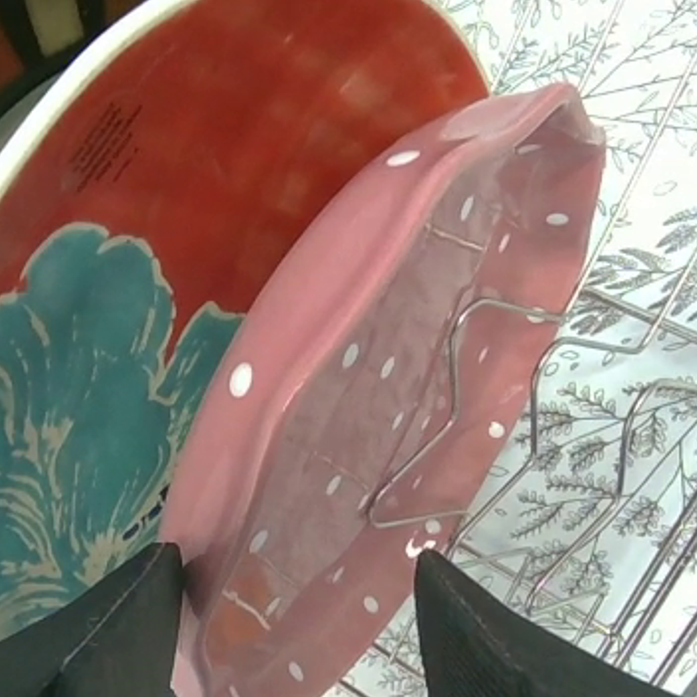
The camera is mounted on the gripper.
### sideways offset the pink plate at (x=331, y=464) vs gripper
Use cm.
right 0.9 cm

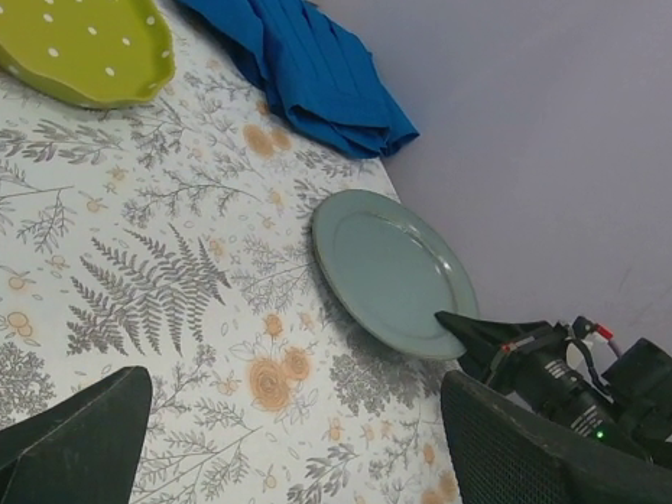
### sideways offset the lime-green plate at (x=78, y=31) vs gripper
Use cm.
left 17.4 cm

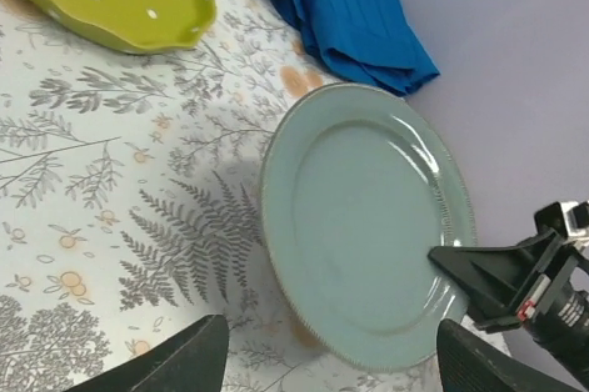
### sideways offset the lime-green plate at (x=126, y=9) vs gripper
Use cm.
left 15.9 cm

